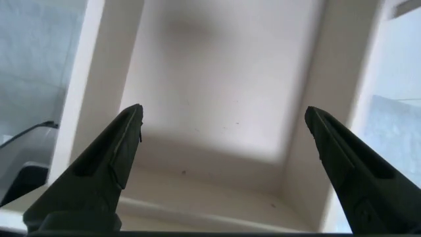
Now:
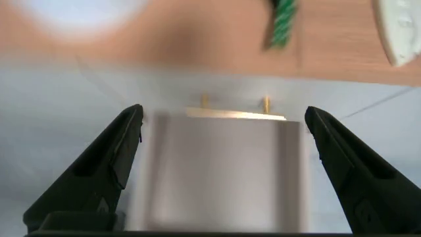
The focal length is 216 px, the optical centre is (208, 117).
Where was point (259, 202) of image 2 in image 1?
[258, 113]
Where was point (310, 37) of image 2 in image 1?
out of view
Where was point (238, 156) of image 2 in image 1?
[243, 44]
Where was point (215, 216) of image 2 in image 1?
[194, 122]
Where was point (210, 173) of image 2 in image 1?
[198, 62]
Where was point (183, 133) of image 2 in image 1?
out of view
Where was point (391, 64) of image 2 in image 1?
out of view
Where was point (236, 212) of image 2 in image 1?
[224, 121]
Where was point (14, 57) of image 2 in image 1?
out of view
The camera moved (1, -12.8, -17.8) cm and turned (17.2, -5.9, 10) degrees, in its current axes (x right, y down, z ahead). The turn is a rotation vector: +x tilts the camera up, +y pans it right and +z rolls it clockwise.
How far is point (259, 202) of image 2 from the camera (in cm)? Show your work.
In image 1: (258, 113)
Lens distortion: small
Without the rotation = (258, 113) rotated by (-17.2, 5.9, -10) degrees = (289, 169)
Disparity in y = 169 - 202 = -33 px
Pixels from centre = 169 - 117 = 52 px
Depth = (focal length * move down - pixels from centre * move ahead) / disparity = (216 * (-12.8) - 52 * (-17.8)) / (-33) = (-2764.8 - (-925.6)) / (-33) = -1839.2 / (-33) = 55.7 cm
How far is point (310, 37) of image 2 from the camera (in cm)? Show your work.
In image 1: out of view, so can't triangulate
Estimated depth: about 20.9 cm
